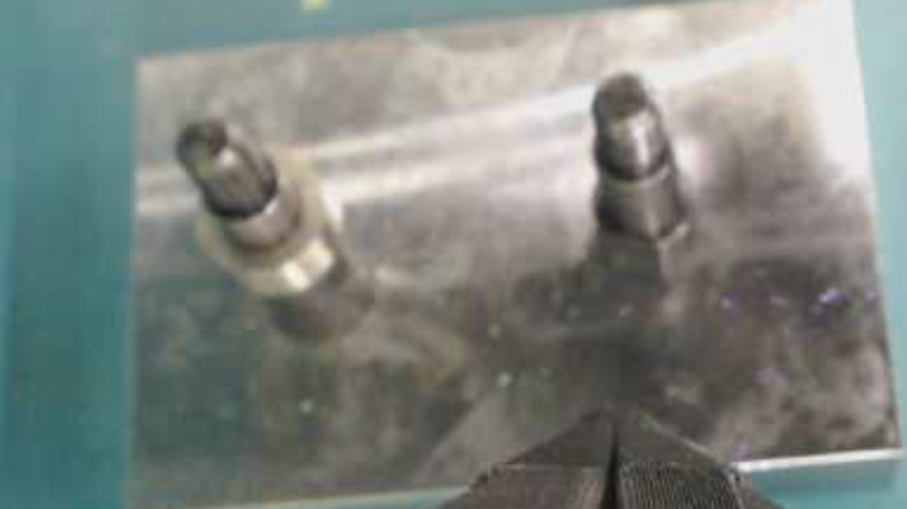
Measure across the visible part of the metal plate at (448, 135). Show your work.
Real size ~ 14.8 cm
Edge pixels: (133, 291), (875, 223)
Apparent size = sqrt((875 - 133)**2 + (291 - 223)**2) = 745 px
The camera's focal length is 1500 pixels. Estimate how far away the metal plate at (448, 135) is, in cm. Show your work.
Depth = focal length * real size / apparent size = 1500 * 14.8 / 745 = 29.8 cm
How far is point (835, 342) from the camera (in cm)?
28.6
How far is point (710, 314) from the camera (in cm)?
29.0
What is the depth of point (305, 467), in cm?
28.8
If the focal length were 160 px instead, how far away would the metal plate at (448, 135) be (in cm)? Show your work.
Depth = focal length * real size / apparent size = 160 * 14.8 / 745 = 3.2 cm
